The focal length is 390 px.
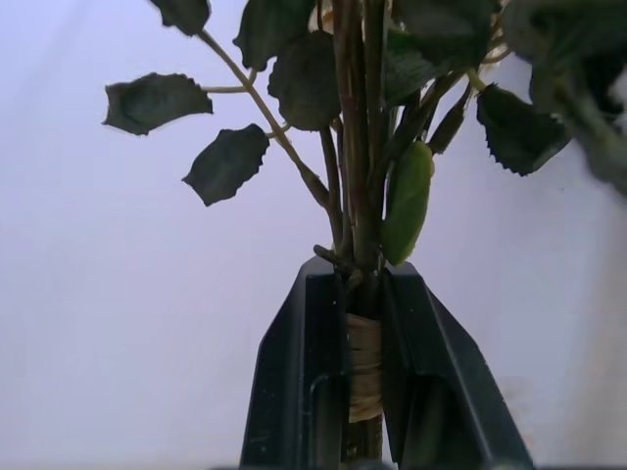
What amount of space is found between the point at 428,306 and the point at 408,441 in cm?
2.5

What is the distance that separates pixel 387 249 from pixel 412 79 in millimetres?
34

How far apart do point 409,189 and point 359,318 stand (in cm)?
2.9

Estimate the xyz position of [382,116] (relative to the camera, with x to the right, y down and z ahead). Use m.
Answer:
(0.014, -0.025, 0.080)

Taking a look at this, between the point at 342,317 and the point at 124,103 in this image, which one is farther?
the point at 124,103

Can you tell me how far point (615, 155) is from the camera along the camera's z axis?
72 mm

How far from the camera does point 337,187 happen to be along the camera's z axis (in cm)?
9.2

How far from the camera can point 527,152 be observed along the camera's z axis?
0.296ft

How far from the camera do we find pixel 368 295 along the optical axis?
0.288 feet

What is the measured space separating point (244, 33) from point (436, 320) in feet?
0.25

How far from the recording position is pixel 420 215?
0.258 ft

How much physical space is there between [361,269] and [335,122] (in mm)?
34

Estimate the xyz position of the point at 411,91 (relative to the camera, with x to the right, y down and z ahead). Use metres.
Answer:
(0.019, -0.029, 0.076)

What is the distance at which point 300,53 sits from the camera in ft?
0.27

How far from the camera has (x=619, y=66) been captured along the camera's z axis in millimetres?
67

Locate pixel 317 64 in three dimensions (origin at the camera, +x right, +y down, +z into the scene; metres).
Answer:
(0.001, -0.037, 0.082)

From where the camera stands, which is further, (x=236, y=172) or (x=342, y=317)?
(x=236, y=172)

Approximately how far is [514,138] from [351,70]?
43mm

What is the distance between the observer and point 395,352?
7.0 cm

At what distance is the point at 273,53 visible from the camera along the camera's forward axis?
0.283 ft
